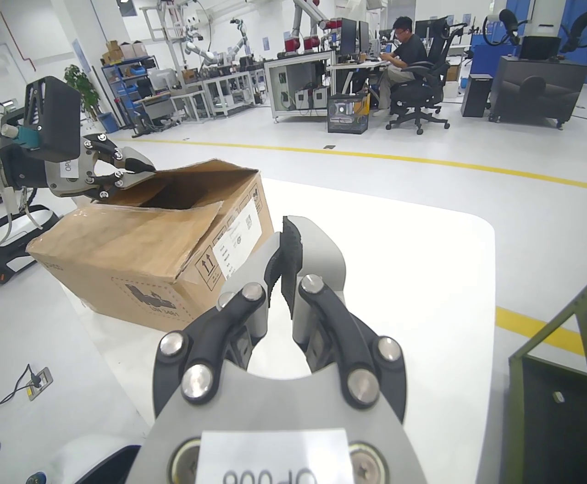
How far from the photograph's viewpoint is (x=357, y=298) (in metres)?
0.343

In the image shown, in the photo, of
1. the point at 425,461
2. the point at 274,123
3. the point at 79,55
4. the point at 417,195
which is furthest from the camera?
the point at 79,55

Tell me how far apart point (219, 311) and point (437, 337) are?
31.9 centimetres

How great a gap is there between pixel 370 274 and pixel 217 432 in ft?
1.185

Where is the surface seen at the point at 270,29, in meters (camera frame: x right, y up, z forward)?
(-0.296, 5.058, 5.086)

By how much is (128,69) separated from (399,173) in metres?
5.980

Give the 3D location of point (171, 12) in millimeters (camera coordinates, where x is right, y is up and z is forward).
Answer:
(-2378, 4823, 4360)

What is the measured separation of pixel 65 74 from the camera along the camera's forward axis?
441.0 centimetres

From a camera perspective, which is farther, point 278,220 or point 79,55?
point 79,55

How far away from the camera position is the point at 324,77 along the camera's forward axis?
11.112 ft

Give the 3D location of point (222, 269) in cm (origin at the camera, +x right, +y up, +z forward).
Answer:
(-8.0, -4.5, 28.8)

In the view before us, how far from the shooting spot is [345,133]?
2.754 metres

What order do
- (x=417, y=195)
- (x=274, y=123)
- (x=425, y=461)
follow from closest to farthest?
(x=425, y=461) < (x=417, y=195) < (x=274, y=123)

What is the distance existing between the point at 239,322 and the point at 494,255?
0.473 meters

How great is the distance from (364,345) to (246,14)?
745.7 centimetres

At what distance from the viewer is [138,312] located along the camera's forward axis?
31.7 cm

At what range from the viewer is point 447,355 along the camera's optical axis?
0.853 feet

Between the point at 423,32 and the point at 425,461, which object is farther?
the point at 423,32

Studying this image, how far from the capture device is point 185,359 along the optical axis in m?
0.069

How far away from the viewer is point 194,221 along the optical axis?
26.9 centimetres

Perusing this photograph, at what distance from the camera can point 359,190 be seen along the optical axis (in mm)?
1716

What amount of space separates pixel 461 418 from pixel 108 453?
0.716 metres

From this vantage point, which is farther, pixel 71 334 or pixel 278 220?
pixel 71 334
